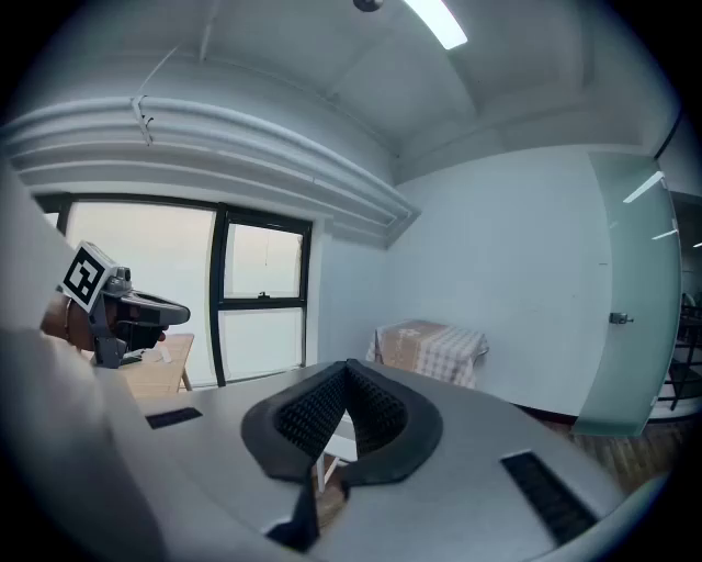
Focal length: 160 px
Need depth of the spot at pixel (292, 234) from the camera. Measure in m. 1.674 m
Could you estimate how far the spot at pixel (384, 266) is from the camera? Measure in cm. 222.2 cm
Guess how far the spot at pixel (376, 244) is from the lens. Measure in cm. 212.2 cm
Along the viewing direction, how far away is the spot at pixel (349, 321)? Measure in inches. 73.4 in
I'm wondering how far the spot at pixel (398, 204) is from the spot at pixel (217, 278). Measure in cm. 192.6 cm
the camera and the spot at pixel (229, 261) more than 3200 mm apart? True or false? false
